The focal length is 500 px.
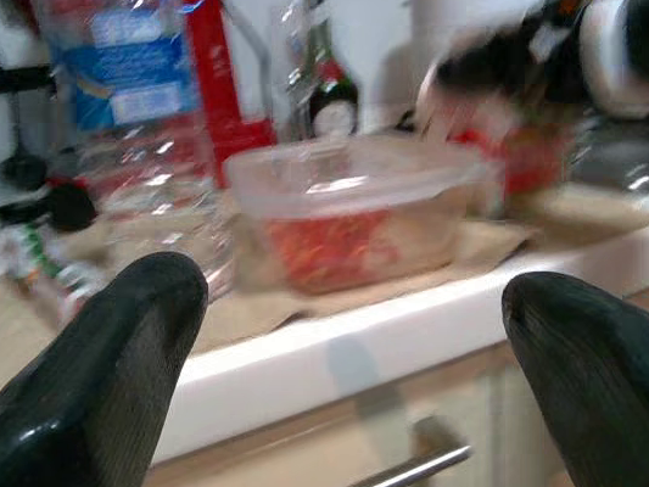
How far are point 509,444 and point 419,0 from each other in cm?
55.8

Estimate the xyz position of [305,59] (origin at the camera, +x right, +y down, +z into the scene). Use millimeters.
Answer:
(-26, -243, 653)

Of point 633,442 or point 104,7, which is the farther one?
point 104,7

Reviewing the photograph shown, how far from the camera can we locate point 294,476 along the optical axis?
25.2cm

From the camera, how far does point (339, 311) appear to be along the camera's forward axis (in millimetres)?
242

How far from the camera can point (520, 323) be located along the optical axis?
97 mm

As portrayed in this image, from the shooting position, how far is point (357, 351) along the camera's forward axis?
23.2 cm

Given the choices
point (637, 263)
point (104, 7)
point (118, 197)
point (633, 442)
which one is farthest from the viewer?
point (637, 263)

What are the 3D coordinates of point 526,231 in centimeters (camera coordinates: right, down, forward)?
(12.0, -0.7, 29.8)

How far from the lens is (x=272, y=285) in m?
0.269

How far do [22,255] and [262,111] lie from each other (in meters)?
0.448

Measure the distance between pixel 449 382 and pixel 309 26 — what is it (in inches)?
20.80

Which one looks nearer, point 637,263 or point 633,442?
point 633,442

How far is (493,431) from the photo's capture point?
309mm

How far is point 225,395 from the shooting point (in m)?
0.210

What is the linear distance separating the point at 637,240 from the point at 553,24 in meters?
0.134

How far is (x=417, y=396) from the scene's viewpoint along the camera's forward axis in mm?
270

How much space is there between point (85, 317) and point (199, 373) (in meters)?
0.148

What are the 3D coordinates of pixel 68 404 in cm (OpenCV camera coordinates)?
(-3.0, 1.9, 5.7)

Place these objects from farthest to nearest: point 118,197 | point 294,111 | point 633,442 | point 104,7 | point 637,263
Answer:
point 294,111, point 637,263, point 118,197, point 104,7, point 633,442

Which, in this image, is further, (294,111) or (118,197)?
(294,111)

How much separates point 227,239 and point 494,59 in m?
0.179

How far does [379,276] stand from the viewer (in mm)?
260
